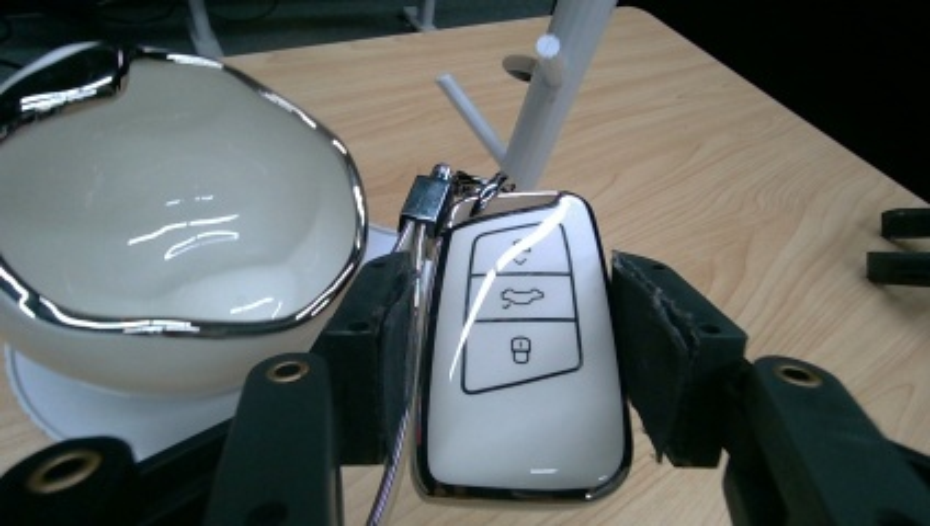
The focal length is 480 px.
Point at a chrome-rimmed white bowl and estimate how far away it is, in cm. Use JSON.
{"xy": [185, 224], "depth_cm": 22.5}
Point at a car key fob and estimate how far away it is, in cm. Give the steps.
Position in the image: (525, 419)
Edges: (426, 346), (615, 346)
Apparent size = 615 − 426 = 189 px
Physical size ≈ 3.6 cm
Depth = focal length × physical size / apparent size = 480 × 3.6 / 189 = 9.1 cm
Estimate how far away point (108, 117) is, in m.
0.191
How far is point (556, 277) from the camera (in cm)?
9.9
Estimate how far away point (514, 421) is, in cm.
8.3
